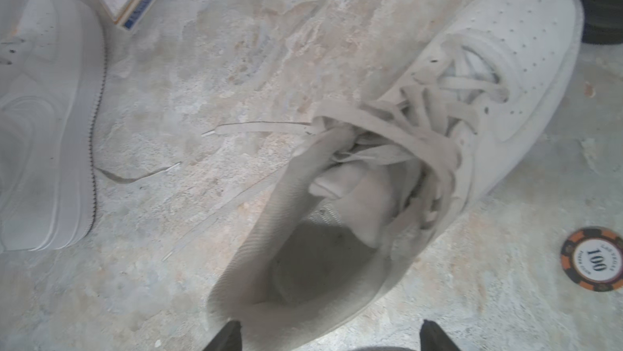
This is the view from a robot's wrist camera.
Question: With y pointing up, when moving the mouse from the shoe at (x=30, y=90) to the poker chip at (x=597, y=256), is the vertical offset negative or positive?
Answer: Negative.

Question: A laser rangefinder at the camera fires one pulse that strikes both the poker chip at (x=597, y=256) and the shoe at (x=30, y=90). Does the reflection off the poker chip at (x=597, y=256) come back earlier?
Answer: Yes.

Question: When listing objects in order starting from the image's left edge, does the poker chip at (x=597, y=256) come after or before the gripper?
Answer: After.

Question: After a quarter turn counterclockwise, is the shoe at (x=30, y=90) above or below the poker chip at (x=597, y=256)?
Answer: Below.

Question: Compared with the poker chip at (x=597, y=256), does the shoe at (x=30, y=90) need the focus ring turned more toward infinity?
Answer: Yes.

